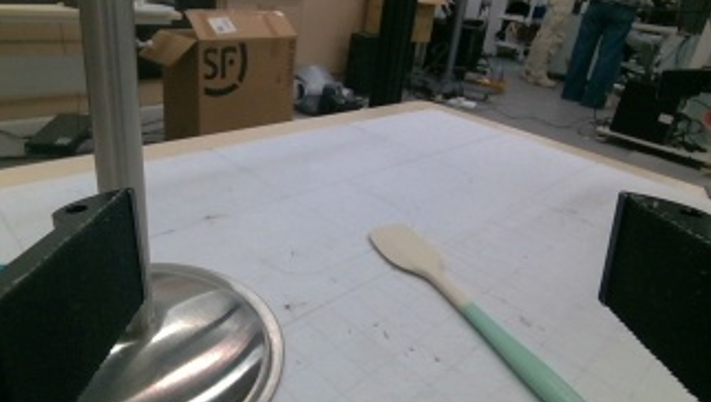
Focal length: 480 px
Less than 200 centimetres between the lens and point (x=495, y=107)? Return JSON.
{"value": false}
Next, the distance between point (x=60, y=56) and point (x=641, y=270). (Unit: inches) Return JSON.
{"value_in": 81.9}
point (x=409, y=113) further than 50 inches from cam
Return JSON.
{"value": false}
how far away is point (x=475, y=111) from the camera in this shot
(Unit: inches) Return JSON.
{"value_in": 129.2}
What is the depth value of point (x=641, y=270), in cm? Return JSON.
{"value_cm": 8.6}
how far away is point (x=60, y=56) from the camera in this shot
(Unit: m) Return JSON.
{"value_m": 1.716}
